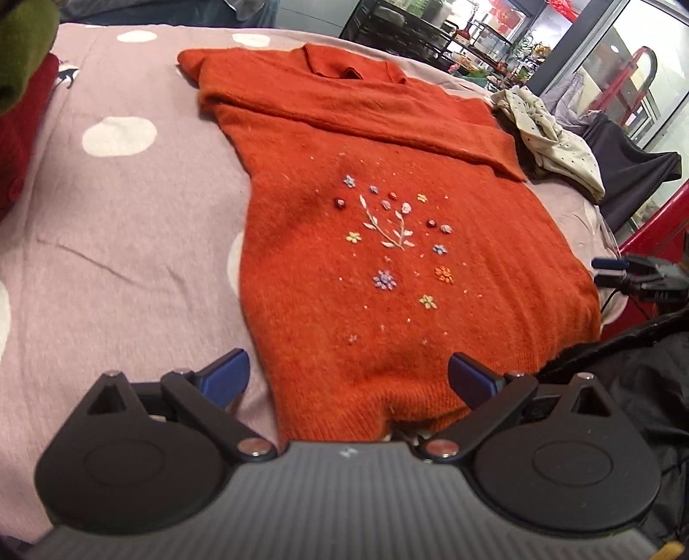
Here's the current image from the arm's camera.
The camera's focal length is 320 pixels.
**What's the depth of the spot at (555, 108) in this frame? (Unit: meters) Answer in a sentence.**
The distance between the lens and the spot at (555, 108) is 1.38 metres.

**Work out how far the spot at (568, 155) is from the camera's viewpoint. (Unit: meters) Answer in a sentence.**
In this image, the depth of the spot at (568, 155) is roughly 0.45 metres.

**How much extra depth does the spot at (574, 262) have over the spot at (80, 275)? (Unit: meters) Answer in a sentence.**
The extra depth of the spot at (574, 262) over the spot at (80, 275) is 0.21 metres.

